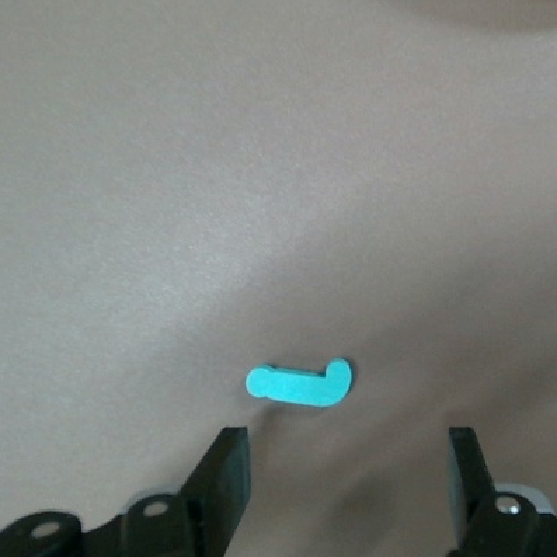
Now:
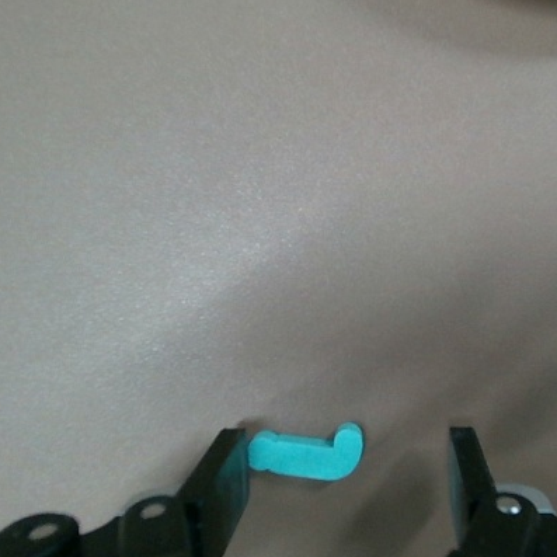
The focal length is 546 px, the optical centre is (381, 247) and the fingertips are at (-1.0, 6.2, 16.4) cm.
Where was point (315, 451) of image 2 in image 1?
[308, 381]
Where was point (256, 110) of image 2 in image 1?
[257, 75]
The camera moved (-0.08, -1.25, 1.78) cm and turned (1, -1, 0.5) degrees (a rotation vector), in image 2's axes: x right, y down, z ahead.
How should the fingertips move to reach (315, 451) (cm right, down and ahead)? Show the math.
Match in image 1: (308, 381)
Lens distortion: small
Without the rotation = (308, 381) rotated by (-1, 1, -0.5) degrees = (319, 391)
Shift in y = 391 - 451 = -60 px
Pixels from centre = 391 - 247 = 144 px
Depth = (focal length · move down - pixels from centre · move ahead) / shift = (546 · (-1.25) - 144 · 1.78) / (-60) = (-682.5 - 256.32) / (-60) = -938.82 / (-60) = 15.6 cm
Right of the camera = (x - centre x) · depth / focal length = (315 - 381) · 15.6 / 546 = -1.9 cm
Down from the camera = (y - centre y) · depth / focal length = (451 - 247) · 15.6 / 546 = 5.8 cm
Offset = (right, down, depth) - fingertips = (-1.9, 5.8, 15.6) - (-1.0, 6.2, 16.4) = (-0.9, -0.4, -0.8) cm
Would the fingertips close on that exact spot? yes
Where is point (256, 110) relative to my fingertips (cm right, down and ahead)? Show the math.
Match in image 1: (257, 75)
Lens distortion: small
Without the rotation = (257, 75) rotated by (-1, 1, -0.5) degrees = (266, 87)
Shift in y = 87 - 110 = -23 px
Pixels from centre = 87 - 247 = -160 px
Depth = (focal length · move down - pixels from centre · move ahead) / shift = (546 · (-1.25) - (-160) · 1.78) / (-23) = (-682.5 - (-284.8)) / (-23) = -397.7 / (-23) = 17.3 cm
Right of the camera = (x - centre x) · depth / focal length = (256 - 381) · 17.3 / 546 = -4.0 cm
Down from the camera = (y - centre y) · depth / focal length = (110 - 247) · 17.3 / 546 = -4.3 cm
Offset = (right, down, depth) - fingertips = (-4.0, -4.3, 17.3) - (-1.0, 6.2, 16.4) = (-3.0, -10.5, 0.9) cm
Would the fingertips close on that exact spot? no
